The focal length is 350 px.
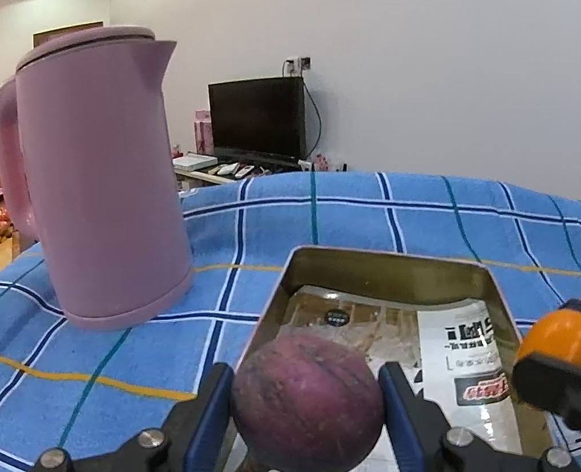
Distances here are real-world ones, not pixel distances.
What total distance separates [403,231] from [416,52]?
132.6 centimetres

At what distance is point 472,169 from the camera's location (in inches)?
51.27

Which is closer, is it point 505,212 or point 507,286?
point 507,286

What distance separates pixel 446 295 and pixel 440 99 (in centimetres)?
132.6

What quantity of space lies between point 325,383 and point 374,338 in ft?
0.504

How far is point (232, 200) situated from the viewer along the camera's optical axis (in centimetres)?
37.8

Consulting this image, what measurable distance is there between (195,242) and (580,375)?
13.88 inches

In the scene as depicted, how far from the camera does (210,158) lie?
218.4cm

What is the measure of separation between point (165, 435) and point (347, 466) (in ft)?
0.170

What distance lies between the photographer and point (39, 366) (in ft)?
0.667

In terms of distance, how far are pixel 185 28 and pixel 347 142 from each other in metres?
1.704

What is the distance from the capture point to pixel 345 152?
1.725 m

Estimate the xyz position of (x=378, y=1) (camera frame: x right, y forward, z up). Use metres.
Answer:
(0.380, 1.313, 1.102)

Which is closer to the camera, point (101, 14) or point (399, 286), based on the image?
point (399, 286)

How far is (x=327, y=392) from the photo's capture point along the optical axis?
8.6 centimetres

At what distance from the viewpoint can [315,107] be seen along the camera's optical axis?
1758 mm

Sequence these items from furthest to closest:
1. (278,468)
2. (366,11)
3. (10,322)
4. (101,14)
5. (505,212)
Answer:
(101,14) > (366,11) > (505,212) > (10,322) > (278,468)

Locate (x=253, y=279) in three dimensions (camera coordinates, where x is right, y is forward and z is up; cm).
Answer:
(-3.3, 30.6, -3.9)

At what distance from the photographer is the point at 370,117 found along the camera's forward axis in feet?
5.131

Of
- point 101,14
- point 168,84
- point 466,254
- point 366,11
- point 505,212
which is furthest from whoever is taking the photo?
point 101,14

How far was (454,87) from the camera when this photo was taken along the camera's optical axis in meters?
1.237

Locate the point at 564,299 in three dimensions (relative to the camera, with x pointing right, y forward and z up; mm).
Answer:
(264, 256, -52)

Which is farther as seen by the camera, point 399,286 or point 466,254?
point 466,254
